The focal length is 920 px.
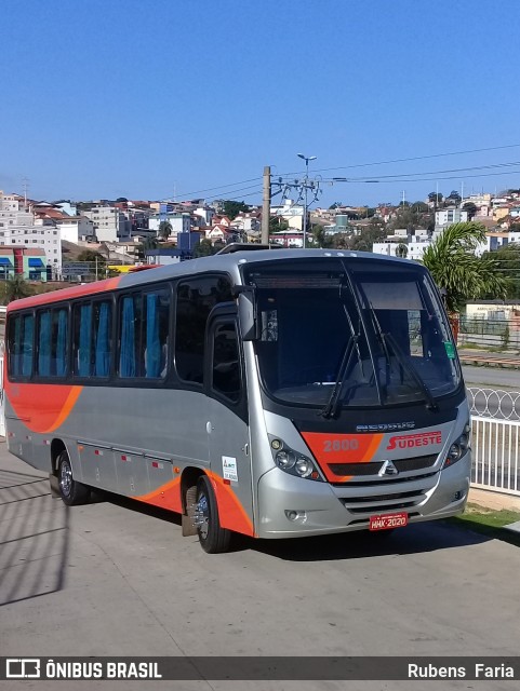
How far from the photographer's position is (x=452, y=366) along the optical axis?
8.97 m

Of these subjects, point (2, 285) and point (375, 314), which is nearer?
point (375, 314)

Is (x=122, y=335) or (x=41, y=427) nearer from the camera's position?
(x=122, y=335)

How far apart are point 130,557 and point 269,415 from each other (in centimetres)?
245

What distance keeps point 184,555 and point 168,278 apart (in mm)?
3020

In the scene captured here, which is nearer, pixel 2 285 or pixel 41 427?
pixel 41 427

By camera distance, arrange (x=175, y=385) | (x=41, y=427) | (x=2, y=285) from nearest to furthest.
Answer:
(x=175, y=385), (x=41, y=427), (x=2, y=285)

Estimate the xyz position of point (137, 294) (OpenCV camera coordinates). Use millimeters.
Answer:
(-1457, -613, 11016)

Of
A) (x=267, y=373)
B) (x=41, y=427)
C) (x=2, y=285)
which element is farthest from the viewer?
(x=2, y=285)

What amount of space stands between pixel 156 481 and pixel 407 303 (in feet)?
11.3

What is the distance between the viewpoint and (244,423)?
8.16 m

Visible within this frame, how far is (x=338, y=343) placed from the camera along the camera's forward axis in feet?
27.5

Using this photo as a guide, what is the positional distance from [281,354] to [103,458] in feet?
14.6

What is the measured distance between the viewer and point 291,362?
8219 mm

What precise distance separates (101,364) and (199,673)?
6539 mm

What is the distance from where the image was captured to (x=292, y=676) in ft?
19.1

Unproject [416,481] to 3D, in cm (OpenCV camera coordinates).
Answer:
(142, 123, 838)

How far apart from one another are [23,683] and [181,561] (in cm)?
321

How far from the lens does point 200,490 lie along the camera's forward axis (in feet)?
30.5

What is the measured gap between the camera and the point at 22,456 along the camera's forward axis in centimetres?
1545

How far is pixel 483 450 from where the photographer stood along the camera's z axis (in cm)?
1238

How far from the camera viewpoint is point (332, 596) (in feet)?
24.7

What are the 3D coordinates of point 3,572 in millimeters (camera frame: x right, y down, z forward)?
(-2458, 2183, 8859)
